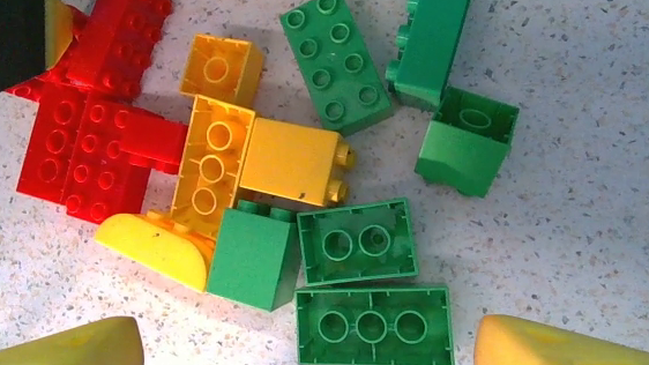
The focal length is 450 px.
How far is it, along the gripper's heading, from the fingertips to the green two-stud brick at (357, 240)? 9.6 cm
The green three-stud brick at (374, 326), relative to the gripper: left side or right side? Right
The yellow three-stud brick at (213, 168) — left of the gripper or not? Yes
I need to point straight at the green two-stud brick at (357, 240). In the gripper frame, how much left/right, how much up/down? Right by 2.3 cm and down by 4.2 cm
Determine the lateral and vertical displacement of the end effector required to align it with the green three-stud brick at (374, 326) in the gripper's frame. Right by 2.9 cm and down by 7.0 cm
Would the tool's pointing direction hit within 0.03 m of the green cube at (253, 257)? No
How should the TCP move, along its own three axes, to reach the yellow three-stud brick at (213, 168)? Left by 4.3 cm, down by 2.1 cm and forward by 12.5 cm
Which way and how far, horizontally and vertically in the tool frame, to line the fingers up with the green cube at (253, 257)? Left by 2.2 cm and down by 4.5 cm
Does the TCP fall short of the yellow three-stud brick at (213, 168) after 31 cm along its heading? No
